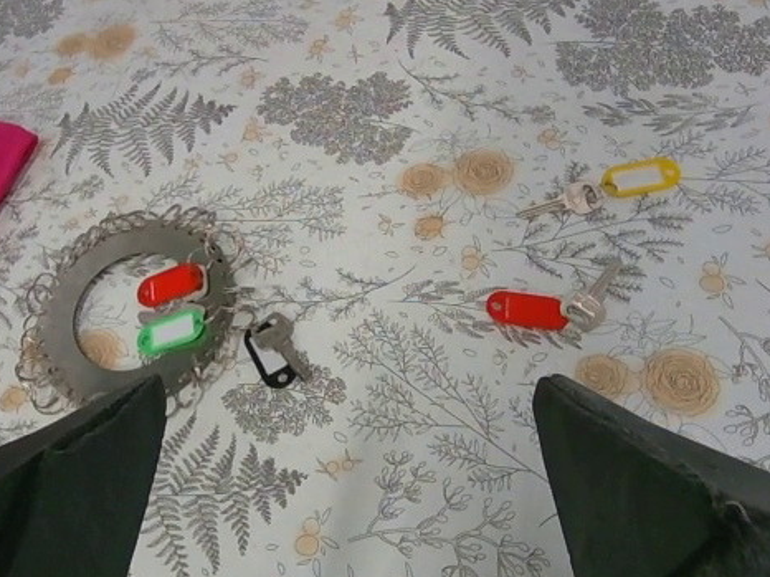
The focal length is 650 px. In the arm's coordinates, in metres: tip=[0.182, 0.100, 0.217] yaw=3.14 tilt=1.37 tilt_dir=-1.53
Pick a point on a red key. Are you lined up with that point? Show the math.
Red key: pixel (519, 309)
Going straight down, the gripper lands at: (436, 536)
Offset right in the image ≈ 0.056 m
Offset up in the image ≈ 0.124 m
Image right, in the arm's axes = (cos(yaw), sin(yaw)) = (cos(3.14), sin(3.14)) = (-1.000, 0.002)
Image up, in the arm's axes = (-sin(yaw), cos(yaw)) = (-0.002, -1.000)
Move = offset right * image right + offset up * image up = 0.056 * (-1.000, 0.002) + 0.124 * (-0.002, -1.000) = (-0.056, -0.124) m
New position = tip + move = (0.182, 0.100) + (-0.056, -0.124) = (0.126, -0.024) m
Length of the move = sqrt((-0.056)^2 + (-0.124)^2) = 0.136 m
Lined up (within 0.02 m)? 0.136 >= 0.02, so no
